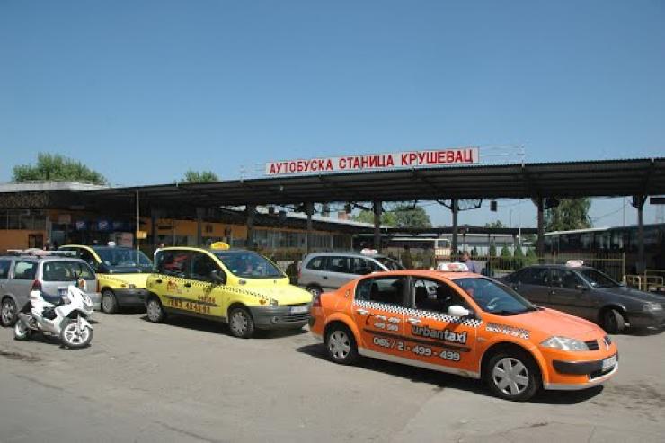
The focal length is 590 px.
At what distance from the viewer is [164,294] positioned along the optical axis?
1325 cm

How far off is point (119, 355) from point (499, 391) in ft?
19.9

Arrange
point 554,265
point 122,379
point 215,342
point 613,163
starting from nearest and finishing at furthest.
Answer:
point 122,379
point 215,342
point 554,265
point 613,163

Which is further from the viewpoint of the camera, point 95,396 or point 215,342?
point 215,342

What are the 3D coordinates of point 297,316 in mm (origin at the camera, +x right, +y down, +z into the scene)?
(-685, 1886, 11719)

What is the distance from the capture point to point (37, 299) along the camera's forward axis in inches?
434

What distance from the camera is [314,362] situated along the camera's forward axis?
9.30 meters

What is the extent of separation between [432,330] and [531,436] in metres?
2.36

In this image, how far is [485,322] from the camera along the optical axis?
296 inches

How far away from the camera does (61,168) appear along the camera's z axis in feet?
249

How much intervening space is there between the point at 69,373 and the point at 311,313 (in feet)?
12.1

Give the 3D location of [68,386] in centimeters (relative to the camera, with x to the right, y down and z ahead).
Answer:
(-339, 212, 760)

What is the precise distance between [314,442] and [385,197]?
2760cm

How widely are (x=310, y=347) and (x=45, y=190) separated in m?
31.8

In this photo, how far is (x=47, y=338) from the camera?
11.4 m

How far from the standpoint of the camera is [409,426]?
20.0 feet

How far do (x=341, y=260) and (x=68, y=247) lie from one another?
8.08 m

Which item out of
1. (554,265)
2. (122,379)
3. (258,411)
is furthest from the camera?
(554,265)

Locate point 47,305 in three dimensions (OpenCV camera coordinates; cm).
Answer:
(-528, 155, 1095)

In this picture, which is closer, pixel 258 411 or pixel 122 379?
pixel 258 411

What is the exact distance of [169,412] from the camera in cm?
642

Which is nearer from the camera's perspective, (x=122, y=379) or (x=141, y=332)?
(x=122, y=379)

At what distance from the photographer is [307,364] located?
916 centimetres
